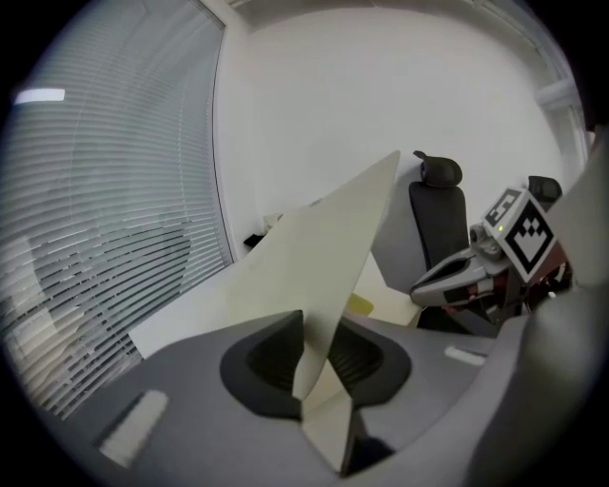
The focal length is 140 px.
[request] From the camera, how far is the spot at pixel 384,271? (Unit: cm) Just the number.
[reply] 76.1
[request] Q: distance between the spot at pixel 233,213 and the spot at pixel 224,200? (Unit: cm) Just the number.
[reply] 7.7
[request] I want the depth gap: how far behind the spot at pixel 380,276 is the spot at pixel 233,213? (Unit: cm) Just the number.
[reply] 27.0
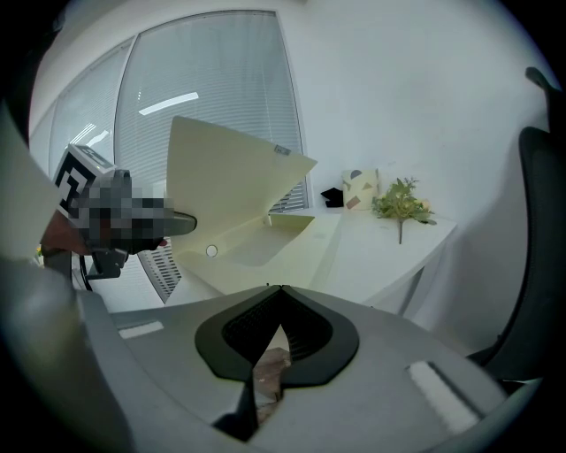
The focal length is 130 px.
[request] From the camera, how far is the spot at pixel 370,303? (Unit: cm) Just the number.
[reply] 14.9
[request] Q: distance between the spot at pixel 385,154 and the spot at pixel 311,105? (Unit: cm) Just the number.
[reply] 46.4
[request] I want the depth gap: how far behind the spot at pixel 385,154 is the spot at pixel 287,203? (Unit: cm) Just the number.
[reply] 25.7
